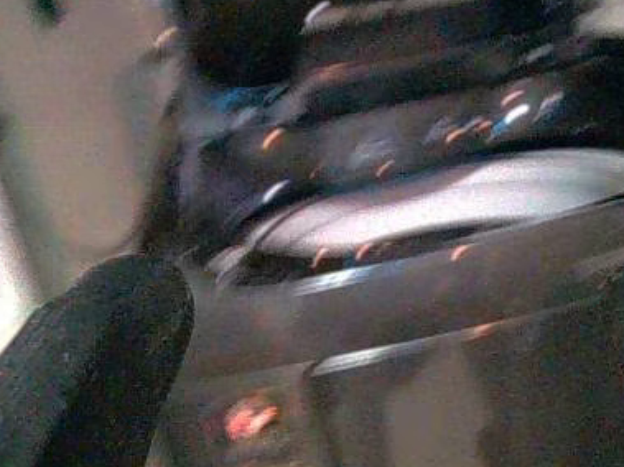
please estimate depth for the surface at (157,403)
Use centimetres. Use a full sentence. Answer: The surface at (157,403) has a depth from the camera of 8.9 centimetres.
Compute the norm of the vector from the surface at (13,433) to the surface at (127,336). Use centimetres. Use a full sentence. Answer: A straight line from the surface at (13,433) to the surface at (127,336) would be 1.9 centimetres long.
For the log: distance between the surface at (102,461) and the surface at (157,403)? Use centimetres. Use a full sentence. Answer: The segment joining the surface at (102,461) and the surface at (157,403) has a length of 1.6 centimetres.
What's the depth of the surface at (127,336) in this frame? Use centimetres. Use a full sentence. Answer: From the viewpoint of this photo, the surface at (127,336) is 8.0 centimetres away.
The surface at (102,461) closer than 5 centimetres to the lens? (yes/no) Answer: no
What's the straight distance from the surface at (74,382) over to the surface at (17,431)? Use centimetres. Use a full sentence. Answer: The estimated distance from the surface at (17,431) to the surface at (74,382) is 0.7 centimetres.
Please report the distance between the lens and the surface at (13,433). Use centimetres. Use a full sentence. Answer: The distance between the camera and the surface at (13,433) comes out to 6.3 centimetres.
